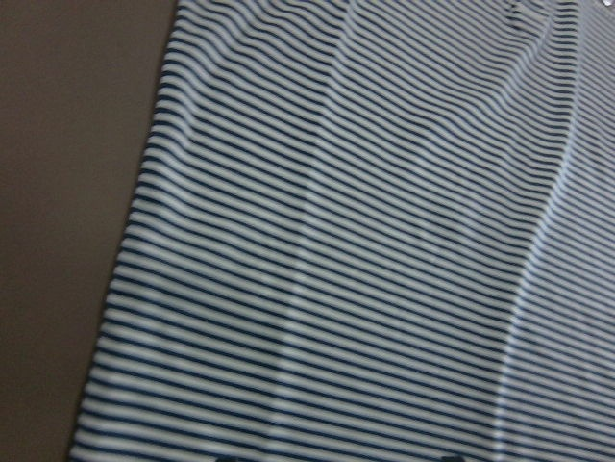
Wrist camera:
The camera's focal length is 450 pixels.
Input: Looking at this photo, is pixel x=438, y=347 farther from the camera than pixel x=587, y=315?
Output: no
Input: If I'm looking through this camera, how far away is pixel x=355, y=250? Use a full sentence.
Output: Pixel x=355, y=250 lies at roughly 302 mm from the camera.
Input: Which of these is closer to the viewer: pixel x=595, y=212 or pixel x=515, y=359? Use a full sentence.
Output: Of pixel x=595, y=212 and pixel x=515, y=359, the camera is closer to pixel x=515, y=359.
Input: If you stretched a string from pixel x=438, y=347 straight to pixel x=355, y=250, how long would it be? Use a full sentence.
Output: The vector from pixel x=438, y=347 to pixel x=355, y=250 has a length of 96 mm.
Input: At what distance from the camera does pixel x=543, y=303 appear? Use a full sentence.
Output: Pixel x=543, y=303 has a depth from the camera of 371 mm.
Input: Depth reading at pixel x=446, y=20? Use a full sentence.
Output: The range from the camera to pixel x=446, y=20 is 373 mm.
